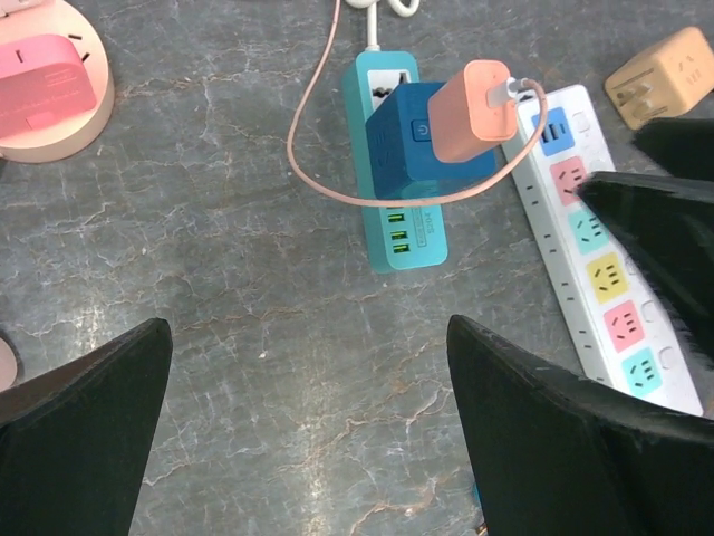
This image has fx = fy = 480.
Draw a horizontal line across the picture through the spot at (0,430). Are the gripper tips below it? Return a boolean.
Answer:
False.
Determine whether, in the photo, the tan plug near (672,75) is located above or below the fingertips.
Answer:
The tan plug near (672,75) appears above the fingertips in the photo.
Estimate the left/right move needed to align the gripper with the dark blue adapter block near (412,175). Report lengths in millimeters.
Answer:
Something like 60 millimeters right.
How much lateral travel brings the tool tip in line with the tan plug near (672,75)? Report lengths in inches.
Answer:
Roughly 12 inches right.
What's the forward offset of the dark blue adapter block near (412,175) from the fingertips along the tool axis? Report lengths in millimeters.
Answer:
Around 139 millimeters forward.
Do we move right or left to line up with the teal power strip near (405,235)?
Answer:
For the teal power strip near (405,235), it's right.
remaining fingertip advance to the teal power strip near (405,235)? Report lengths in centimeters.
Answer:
15 centimeters or so.
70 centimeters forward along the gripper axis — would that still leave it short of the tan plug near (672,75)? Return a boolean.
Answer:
False
